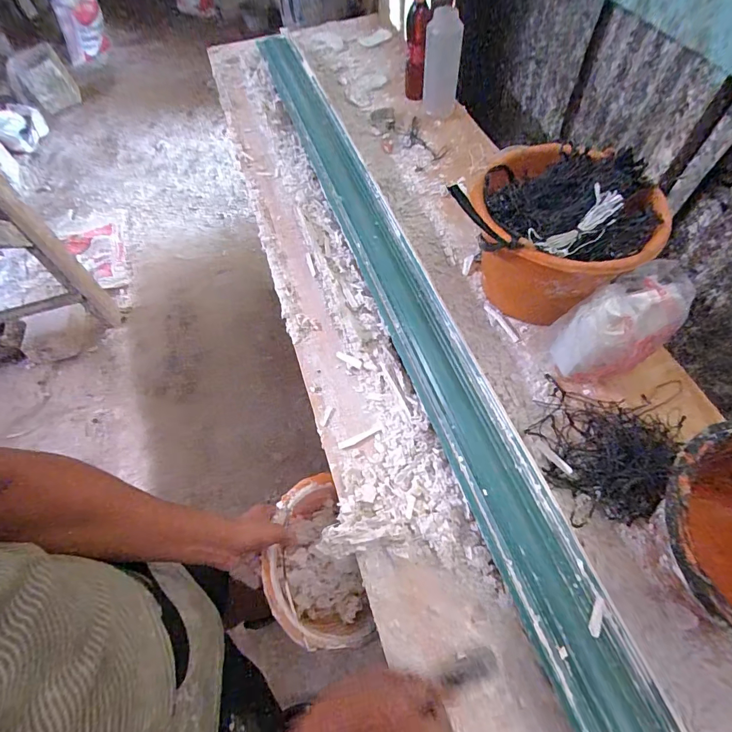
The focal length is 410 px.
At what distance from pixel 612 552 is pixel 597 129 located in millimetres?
1346

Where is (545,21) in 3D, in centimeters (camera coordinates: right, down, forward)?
(59.8, -114.6, 135.6)

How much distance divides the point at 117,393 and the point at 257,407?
0.587 m

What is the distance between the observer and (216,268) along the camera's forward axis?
1.916 metres

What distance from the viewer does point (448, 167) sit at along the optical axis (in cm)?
102.1

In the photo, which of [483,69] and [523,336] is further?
[483,69]

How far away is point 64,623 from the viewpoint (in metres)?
0.282

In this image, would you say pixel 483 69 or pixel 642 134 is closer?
pixel 642 134

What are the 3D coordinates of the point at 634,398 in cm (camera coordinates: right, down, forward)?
(43.7, 5.3, 66.5)

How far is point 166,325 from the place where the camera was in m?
1.814

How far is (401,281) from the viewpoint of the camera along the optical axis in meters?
0.744

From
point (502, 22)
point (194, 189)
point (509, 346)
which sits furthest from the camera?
point (194, 189)

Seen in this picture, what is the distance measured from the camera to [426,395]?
0.645m

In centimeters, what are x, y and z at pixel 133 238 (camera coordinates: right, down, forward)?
(-117.5, -64.6, 206.0)

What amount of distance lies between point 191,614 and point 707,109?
4.550 feet

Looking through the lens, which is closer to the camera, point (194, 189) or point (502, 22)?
point (502, 22)

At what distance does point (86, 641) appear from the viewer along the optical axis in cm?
29.1

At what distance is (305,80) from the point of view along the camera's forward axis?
1067 millimetres

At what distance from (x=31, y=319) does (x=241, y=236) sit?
0.948 metres

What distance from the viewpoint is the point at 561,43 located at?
4.419ft

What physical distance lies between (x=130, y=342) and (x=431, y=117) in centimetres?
149.0

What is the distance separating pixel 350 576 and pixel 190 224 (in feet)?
6.699

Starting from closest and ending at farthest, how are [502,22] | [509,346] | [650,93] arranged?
[509,346]
[650,93]
[502,22]
